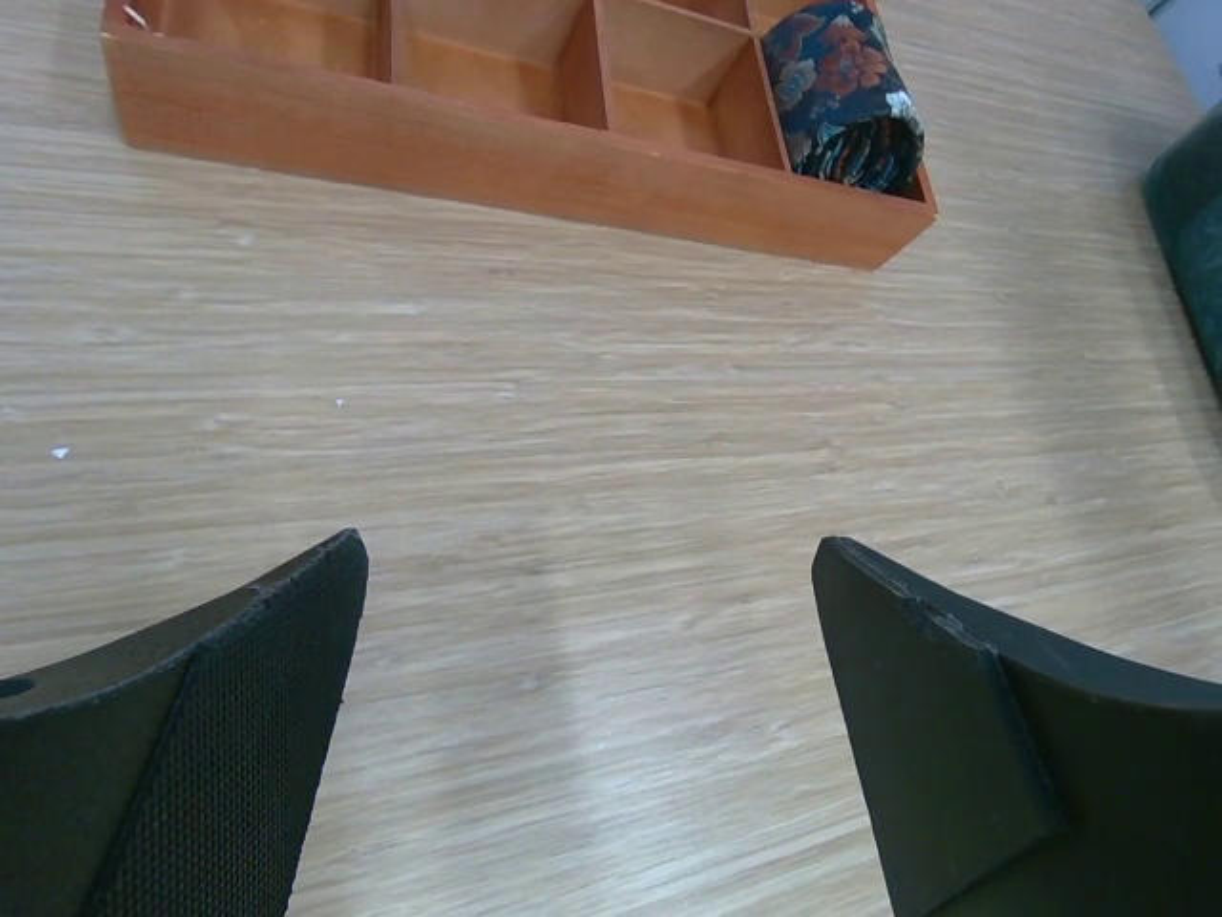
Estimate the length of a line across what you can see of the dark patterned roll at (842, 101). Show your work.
Actual span: about 5.3 cm
Edge pixels: (779, 117), (903, 86)
Span in pixels = sqrt((903 - 779)^2 + (117 - 86)^2) = 128 px
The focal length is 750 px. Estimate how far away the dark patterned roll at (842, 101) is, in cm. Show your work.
Distance from the camera = focal length * actual span / span in pixels = 750 * 5.3 / 128 = 31.1 cm
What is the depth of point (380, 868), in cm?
21.8
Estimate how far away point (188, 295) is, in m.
0.26
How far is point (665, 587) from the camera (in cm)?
28.7
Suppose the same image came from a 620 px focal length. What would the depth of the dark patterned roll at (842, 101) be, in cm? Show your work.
Distance from the camera = focal length * actual span / span in pixels = 620 * 5.3 / 128 = 25.7 cm
